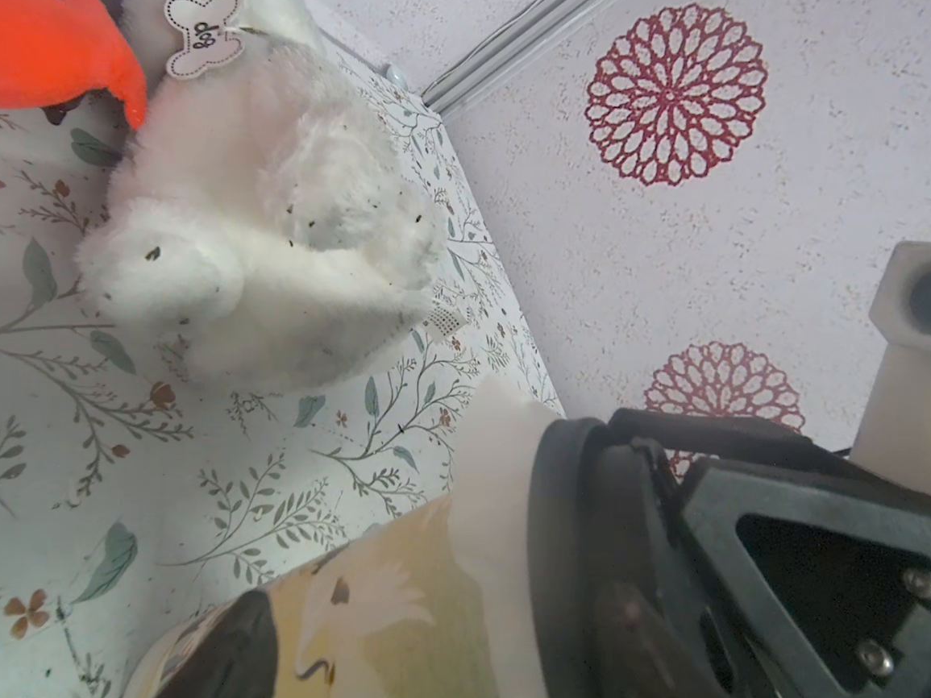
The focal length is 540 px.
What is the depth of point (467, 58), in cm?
76.7
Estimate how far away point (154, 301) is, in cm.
18.8
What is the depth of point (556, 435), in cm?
12.1
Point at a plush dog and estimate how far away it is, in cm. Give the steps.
Pixel: (268, 246)
Opposite edges: (121, 21), (338, 378)
Apparent span = √((338 − 121)² + (378 − 21)²) = 418 px
Physical span ≈ 18.4 cm
Depth = focal length × physical span ÷ apparent span = 540 × 18.4 ÷ 418 = 23.8 cm
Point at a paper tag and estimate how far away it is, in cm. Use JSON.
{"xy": [214, 41], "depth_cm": 24.0}
